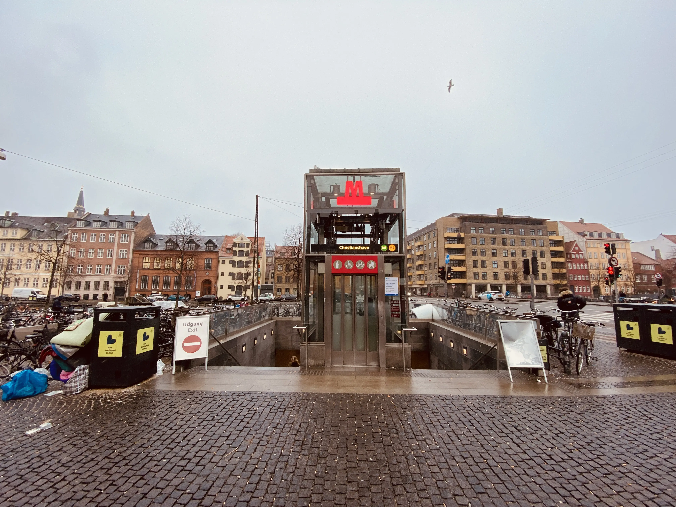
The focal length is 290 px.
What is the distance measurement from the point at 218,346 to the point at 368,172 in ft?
22.1

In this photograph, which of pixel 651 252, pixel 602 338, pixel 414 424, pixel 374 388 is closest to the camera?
pixel 414 424

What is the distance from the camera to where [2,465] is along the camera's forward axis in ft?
9.97

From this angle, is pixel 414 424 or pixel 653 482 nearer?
pixel 653 482

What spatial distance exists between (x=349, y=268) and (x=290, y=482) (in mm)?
5541

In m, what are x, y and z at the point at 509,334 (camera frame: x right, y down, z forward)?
(3.88, 1.83, 6.59)

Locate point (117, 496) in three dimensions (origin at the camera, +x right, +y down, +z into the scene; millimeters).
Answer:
(-1951, 2147, 2570)

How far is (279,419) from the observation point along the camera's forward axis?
4.15 m

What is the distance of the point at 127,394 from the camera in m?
5.05

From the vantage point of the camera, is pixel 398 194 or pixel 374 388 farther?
pixel 398 194

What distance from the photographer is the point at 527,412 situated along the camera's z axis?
4492 mm

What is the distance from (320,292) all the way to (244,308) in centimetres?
437

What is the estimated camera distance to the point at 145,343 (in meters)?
5.92

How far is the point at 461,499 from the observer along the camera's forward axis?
257cm

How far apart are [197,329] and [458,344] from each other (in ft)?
27.7

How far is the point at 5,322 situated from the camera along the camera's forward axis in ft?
33.7

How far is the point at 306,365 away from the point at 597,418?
5.42 m

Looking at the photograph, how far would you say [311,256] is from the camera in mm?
8273

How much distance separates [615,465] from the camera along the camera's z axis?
3.10 metres

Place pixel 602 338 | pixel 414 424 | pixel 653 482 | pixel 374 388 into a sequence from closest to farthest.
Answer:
pixel 653 482 < pixel 414 424 < pixel 374 388 < pixel 602 338

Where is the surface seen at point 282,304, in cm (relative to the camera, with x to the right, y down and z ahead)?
(-311, 284, 1631)

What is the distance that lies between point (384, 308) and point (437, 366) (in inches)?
264

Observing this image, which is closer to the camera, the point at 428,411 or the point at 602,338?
the point at 428,411
